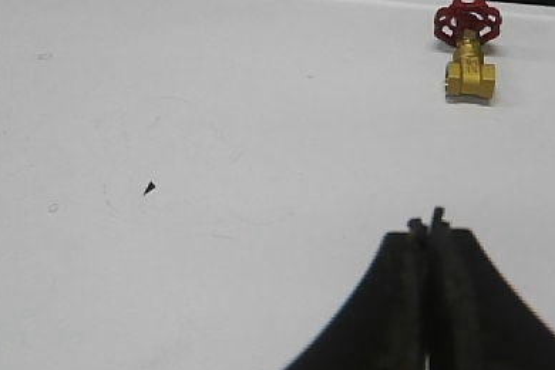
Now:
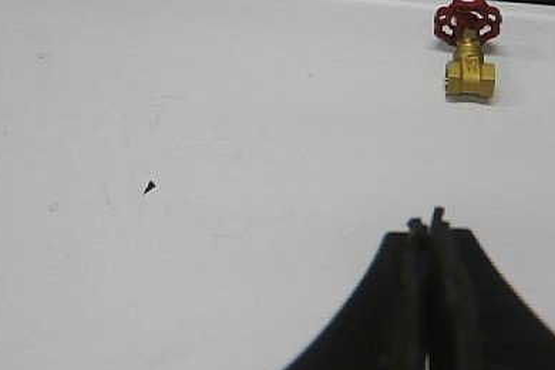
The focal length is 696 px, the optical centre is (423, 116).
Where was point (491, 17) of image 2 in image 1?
[491, 18]
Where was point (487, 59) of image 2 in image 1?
[487, 59]
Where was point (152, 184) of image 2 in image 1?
[152, 184]
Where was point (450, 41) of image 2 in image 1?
[450, 42]
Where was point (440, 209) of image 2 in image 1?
[440, 210]
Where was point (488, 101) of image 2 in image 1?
[488, 102]
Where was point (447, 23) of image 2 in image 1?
[447, 24]
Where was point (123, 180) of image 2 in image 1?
[122, 180]
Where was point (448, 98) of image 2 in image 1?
[448, 99]
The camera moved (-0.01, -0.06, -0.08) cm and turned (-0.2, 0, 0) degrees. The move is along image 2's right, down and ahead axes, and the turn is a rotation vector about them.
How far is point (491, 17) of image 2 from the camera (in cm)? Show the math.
In image 1: (491, 18)
Lens distortion: small
Corrected for the turn = (491, 18) rotated by (0.2, 0, 0) degrees = (491, 16)
Parallax in y = 16 - 17 = -1 px, too small to triangulate
Depth ≈ 53.3 cm
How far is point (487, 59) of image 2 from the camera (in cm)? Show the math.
In image 1: (487, 59)
Lens distortion: small
Corrected for the turn = (487, 59) rotated by (0.2, 0, 0) degrees = (487, 57)
Parallax in y = 57 - 59 = -2 px, too small to triangulate
Depth ≈ 54.4 cm
